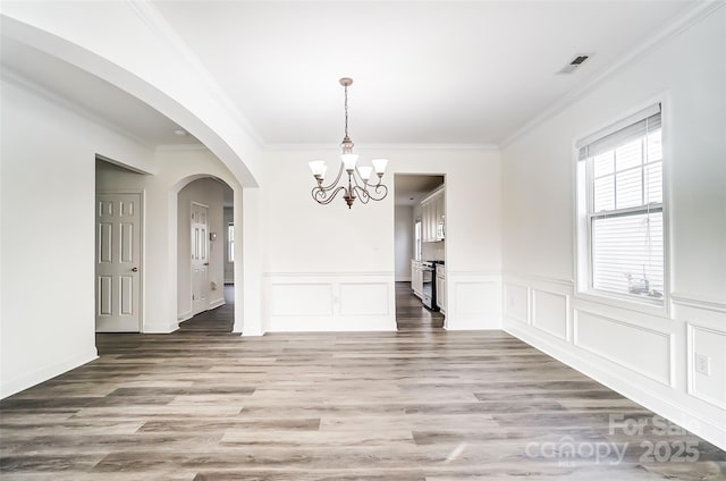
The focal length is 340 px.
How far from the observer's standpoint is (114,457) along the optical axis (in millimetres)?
2037

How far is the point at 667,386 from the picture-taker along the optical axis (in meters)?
2.45

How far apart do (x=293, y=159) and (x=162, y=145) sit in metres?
1.95

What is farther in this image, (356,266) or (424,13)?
(356,266)

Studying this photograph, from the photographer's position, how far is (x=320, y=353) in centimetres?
401

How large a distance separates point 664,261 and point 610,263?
2.24ft

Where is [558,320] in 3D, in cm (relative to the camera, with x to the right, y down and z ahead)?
(218, 89, 375)

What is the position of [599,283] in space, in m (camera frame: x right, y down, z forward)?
(2.30, 0.41, 3.28)

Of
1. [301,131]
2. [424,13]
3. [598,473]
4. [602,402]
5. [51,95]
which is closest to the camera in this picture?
[598,473]

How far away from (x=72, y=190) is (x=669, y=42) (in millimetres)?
5506

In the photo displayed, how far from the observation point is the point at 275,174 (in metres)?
5.15

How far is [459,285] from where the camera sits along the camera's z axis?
518cm

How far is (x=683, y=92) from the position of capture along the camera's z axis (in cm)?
233

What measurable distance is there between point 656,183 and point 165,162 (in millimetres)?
5910

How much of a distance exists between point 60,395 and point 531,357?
457cm

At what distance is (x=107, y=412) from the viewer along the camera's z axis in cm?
260

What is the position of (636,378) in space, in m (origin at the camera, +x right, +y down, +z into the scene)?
(2.21, 1.11, 2.71)

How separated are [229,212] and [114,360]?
906 cm

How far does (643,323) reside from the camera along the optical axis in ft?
8.68

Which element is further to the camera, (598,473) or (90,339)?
(90,339)

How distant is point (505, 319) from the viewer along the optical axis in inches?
199

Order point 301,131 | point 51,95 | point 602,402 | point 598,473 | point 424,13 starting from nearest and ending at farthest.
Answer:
point 598,473 < point 424,13 < point 602,402 < point 51,95 < point 301,131

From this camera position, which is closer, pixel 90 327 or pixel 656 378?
pixel 656 378
